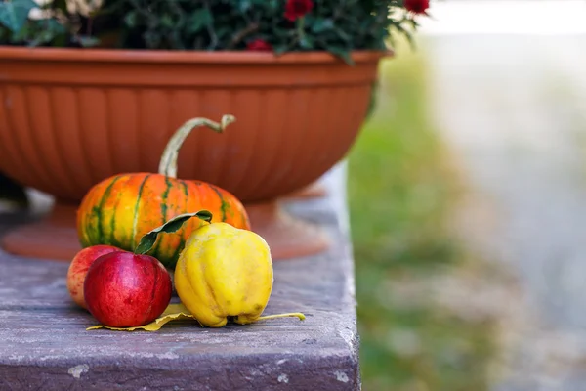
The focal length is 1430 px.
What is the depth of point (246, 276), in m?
1.090
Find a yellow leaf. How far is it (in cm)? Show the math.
Position in the image: (157, 322)
Edges: (86, 329), (189, 312)
Span in the image = √((189 − 86)² + (329 − 312)²) = 104 px
Actual span ≈ 8.3 cm
Depth = focal length × actual span / span in the image = 1430 × 8.3 / 104 = 114.1 cm
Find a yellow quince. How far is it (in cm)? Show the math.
Position in the image: (225, 276)
Edges: (194, 231), (257, 320)
Span in the image = √((257 − 194)² + (320 − 231)²) = 109 px
Actual span ≈ 8.3 cm
Depth = focal length × actual span / span in the image = 1430 × 8.3 / 109 = 108.9 cm
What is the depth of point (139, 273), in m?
1.098
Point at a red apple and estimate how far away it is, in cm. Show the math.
Position in the image: (127, 289)
Edges: (83, 290), (170, 286)
Span in the image = √((170 − 83)² + (290 − 286)²) = 87 px
Actual span ≈ 6.7 cm
Depth = focal length × actual span / span in the image = 1430 × 6.7 / 87 = 110.1 cm
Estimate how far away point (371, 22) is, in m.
1.398
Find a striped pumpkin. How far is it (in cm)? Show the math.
Position in the image: (155, 203)
Edges: (77, 229), (228, 192)
Span in the image = √((228 − 77)² + (229 − 192)²) = 155 px
Actual span ≈ 13.2 cm
Depth = focal length × actual span / span in the image = 1430 × 13.2 / 155 = 121.8 cm
